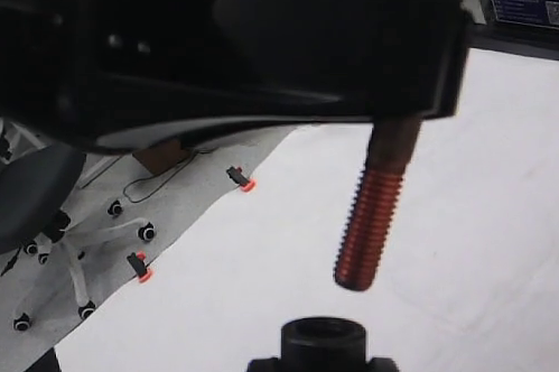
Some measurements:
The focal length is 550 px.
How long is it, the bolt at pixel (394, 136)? 3.6 centimetres
